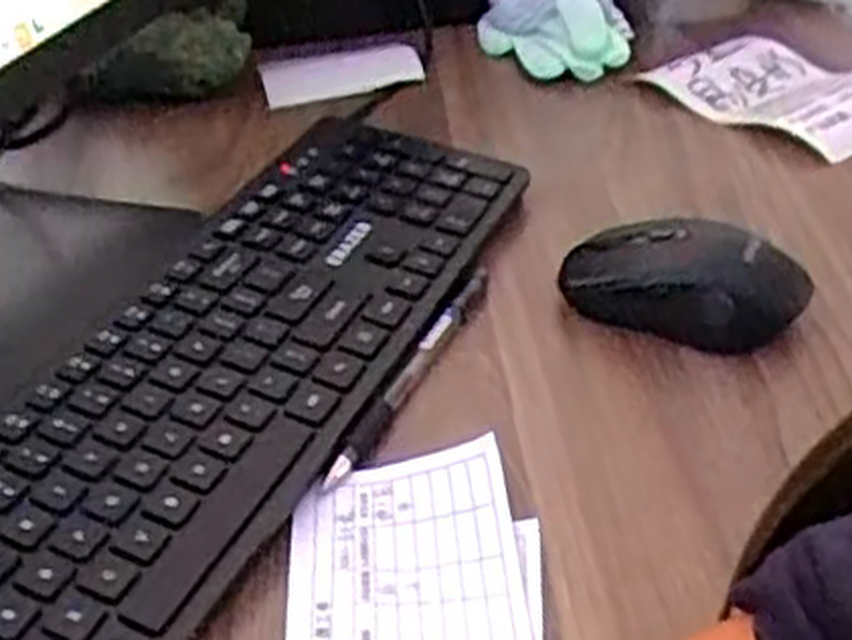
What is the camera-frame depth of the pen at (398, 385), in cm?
48.8
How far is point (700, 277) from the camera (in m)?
0.49
